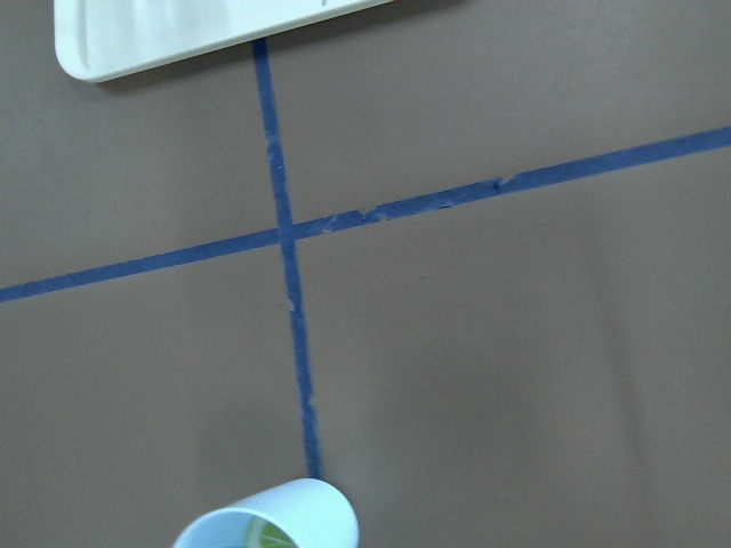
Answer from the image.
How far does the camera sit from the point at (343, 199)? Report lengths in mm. Approximately 319 millimeters.
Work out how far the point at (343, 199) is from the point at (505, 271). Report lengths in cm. Approximately 10.4 centimeters.
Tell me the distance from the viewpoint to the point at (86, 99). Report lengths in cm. Approximately 37.8 centimeters.
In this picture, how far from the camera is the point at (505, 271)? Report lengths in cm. Approximately 29.0 centimeters.
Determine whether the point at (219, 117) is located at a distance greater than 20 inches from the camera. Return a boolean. False
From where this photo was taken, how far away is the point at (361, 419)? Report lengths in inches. Approximately 12.0 inches.
